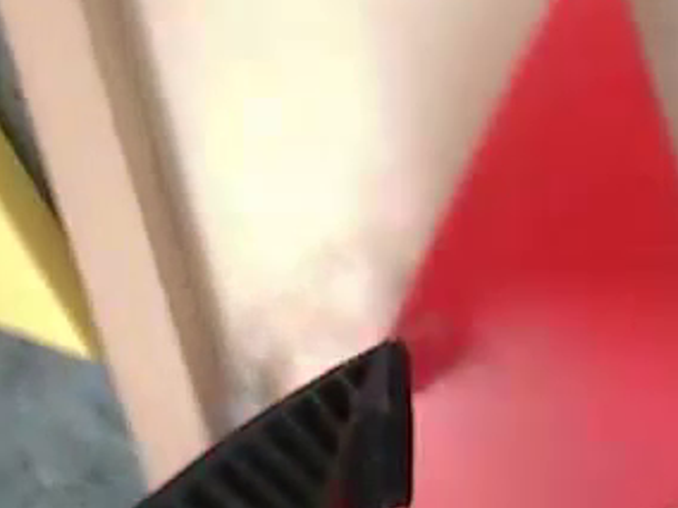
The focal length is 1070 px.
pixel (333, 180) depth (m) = 0.133
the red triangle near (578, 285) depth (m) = 0.129
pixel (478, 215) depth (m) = 0.129
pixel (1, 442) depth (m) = 0.160
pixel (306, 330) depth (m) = 0.142
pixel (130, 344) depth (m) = 0.140
